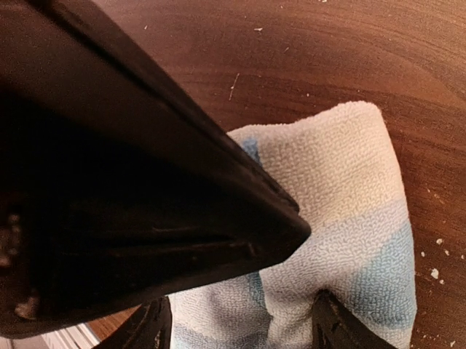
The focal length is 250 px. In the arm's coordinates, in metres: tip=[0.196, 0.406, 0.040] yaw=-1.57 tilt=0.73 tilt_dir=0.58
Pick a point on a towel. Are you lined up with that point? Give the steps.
Towel: pixel (332, 159)
Going straight down, the gripper lands at: (245, 302)
Gap right in the picture ≈ 0.040 m
Gap up in the picture ≈ 0.054 m
Picture right, in the arm's axes = (cos(yaw), sin(yaw)) = (cos(-1.57), sin(-1.57)) = (0.001, -1.000)
Picture up, in the arm's axes = (-sin(yaw), cos(yaw)) = (1.000, 0.001)
Move = gap right × picture right + gap up × picture up = 0.040 × (0.001, -1.000) + 0.054 × (1.000, 0.001) = (0.054, -0.040) m
Target = tip + move = (0.196, 0.406) + (0.054, -0.040) = (0.250, 0.366) m
Length of the move = √(0.054² + (-0.040)²) = 0.067 m
Lined up (within 0.02 m)? 0.067 ≥ 0.02, so no
